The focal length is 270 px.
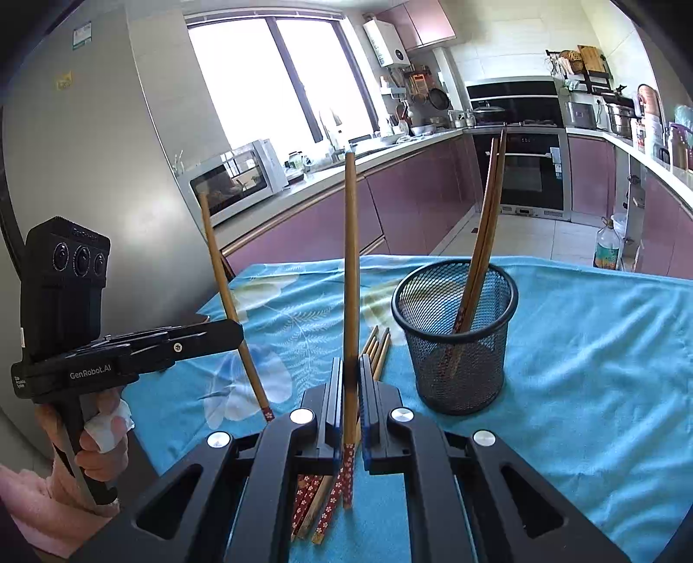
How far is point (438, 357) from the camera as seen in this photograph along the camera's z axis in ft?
0.530

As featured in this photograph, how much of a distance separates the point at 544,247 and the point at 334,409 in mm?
1967

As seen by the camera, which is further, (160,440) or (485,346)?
(160,440)

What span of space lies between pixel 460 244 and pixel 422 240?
45.2cm

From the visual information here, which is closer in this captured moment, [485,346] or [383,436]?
[383,436]

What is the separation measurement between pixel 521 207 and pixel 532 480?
2.457 m

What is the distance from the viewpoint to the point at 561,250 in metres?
1.350

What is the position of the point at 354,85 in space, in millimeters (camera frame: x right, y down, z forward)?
(65, -1918, 1817)

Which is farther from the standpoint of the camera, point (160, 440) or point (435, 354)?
point (160, 440)

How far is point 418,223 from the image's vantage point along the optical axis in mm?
1505

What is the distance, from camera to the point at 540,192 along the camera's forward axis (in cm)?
163.2

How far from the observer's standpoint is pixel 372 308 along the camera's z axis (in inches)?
13.68

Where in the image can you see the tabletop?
(607, 347)

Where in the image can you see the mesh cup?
(459, 342)

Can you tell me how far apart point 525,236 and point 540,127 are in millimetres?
899

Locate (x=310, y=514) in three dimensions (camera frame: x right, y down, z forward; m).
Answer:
(-0.029, 0.165, 0.154)

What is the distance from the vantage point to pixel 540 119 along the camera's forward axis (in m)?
1.405

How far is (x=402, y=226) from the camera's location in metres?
1.392

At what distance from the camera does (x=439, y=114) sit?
6.920 ft
